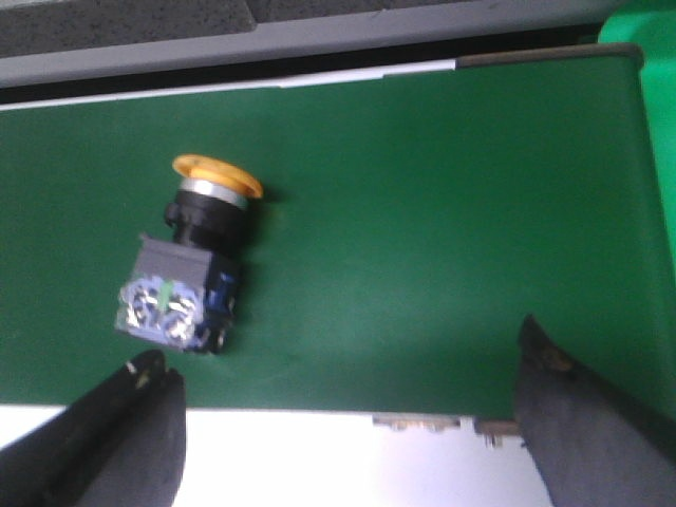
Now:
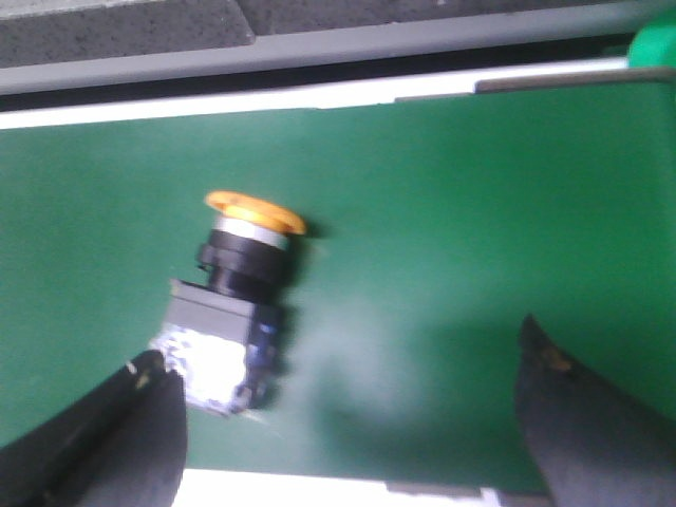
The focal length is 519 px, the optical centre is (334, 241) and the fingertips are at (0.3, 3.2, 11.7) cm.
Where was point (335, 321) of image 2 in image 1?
[292, 276]
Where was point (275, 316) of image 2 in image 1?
[235, 269]
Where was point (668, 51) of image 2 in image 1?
[634, 36]
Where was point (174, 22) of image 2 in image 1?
[182, 9]
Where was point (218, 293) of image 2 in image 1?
[182, 245]
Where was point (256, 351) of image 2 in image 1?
[215, 296]
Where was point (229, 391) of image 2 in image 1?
[190, 329]
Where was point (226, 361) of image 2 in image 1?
[188, 304]
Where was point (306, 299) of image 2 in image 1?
[265, 257]
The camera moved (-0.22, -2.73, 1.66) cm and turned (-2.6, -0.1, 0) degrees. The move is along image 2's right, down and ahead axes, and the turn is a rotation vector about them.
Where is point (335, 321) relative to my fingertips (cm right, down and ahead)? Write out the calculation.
Match in image 1: (292, 276)
Lens distortion: small
Without the rotation = (292, 276) rotated by (2.6, 0.1, 0) degrees = (293, 252)
Shift in y = 252 − 321 = -69 px
Pixels from centre = 252 − 241 = 11 px
Depth = (focal length × move down − pixels from centre × move ahead) / shift = (519 × (-2.73) − 11 × 1.66) / (-69) = (-1416.87 − 18.26) / (-69) = -1435.13 / (-69) = 20.8 cm
Right of the camera = (x − centre x) × depth / focal length = (335 − 334) × 20.8 / 519 = 0.0 cm
Down from the camera = (y − centre y) × depth / focal length = (321 − 241) × 20.8 / 519 = 3.2 cm
From the fingertips = (right, down, depth) − fingertips = (0.0, 3.2, 20.8) − (0.3, 3.2, 11.7) = (-0.3, 0.0, 9.1) cm
Between the fingers? no
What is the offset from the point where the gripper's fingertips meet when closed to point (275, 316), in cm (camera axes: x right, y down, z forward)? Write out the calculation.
Match in image 1: (235, 269)
Lens distortion: small
Without the rotation = (235, 269) rotated by (2.6, 0.1, 0) degrees = (236, 245)
Shift in y = 245 − 316 = -71 px
Pixels from centre = 245 − 241 = 4 px
Depth = (focal length × move down − pixels from centre × move ahead) / shift = (519 × (-2.73) − 4 × 1.66) / (-71) = (-1416.87 − 6.64) / (-71) = -1423.51 / (-71) = 20.0 cm
Right of the camera = (x − centre x) × depth / focal length = (275 − 334) × 20.0 / 519 = -2.3 cm
Down from the camera = (y − centre y) × depth / focal length = (316 − 241) × 20.0 / 519 = 2.9 cm
From the fingertips = (right, down, depth) − fingertips = (-2.3, 2.9, 20.0) − (0.3, 3.2, 11.7) = (-2.6, -0.3, 8.3) cm
Between the fingers? no
